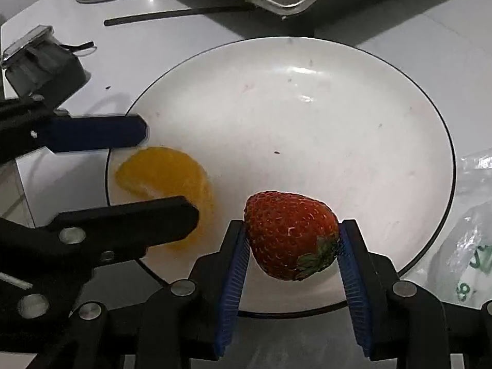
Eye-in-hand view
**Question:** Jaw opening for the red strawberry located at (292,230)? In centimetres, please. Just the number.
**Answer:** 3.3

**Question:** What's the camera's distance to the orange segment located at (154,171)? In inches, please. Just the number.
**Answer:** 5.7

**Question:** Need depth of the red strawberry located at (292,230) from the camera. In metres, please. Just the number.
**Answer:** 0.105

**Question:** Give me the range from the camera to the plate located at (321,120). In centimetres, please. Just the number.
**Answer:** 20.1

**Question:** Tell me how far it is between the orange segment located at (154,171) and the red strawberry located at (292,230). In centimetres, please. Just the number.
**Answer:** 8.0

